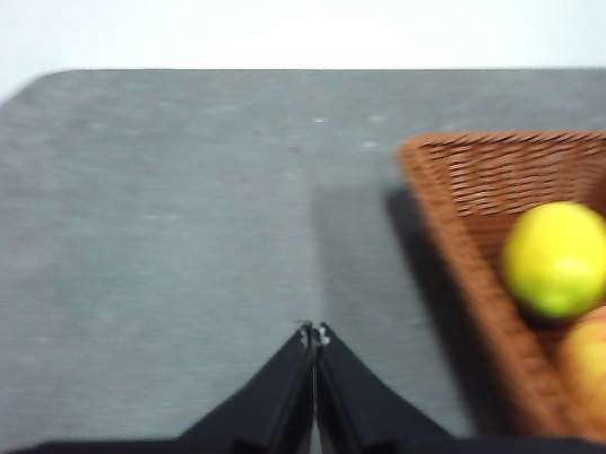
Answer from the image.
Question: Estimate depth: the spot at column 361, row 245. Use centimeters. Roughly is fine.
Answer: 37 centimeters

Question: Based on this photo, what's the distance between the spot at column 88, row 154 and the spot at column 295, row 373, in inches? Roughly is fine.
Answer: 18 inches

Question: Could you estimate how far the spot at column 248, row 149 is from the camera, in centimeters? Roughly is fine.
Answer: 50 centimeters

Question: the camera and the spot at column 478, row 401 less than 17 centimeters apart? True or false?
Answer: false

